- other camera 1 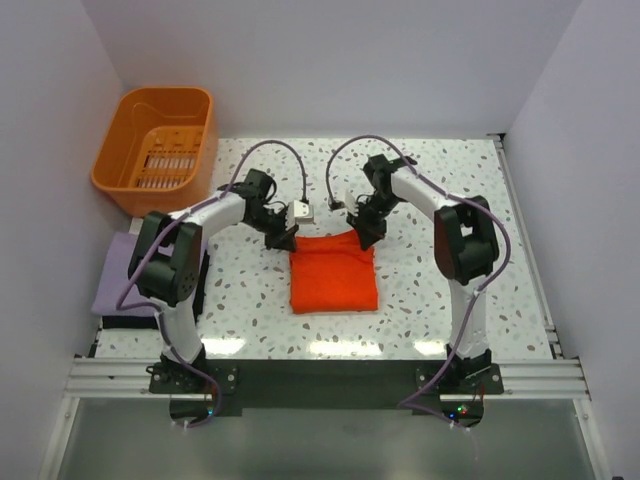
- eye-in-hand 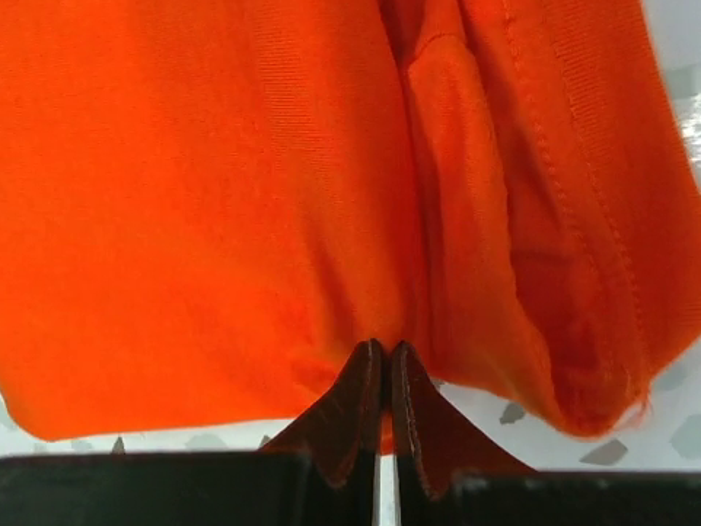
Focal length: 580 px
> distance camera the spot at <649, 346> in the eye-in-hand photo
Roughly 0.131 meters.
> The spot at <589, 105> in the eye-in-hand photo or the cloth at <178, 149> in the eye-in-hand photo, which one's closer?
the spot at <589, 105> in the eye-in-hand photo
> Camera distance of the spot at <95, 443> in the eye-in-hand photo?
Its depth is about 0.251 meters.
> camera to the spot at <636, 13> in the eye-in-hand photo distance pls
About 0.117 meters.
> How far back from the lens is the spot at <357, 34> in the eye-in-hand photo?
Estimated at 0.129 meters.
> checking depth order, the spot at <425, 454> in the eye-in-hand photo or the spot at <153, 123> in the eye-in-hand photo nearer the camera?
The spot at <425, 454> in the eye-in-hand photo, by the look of it.
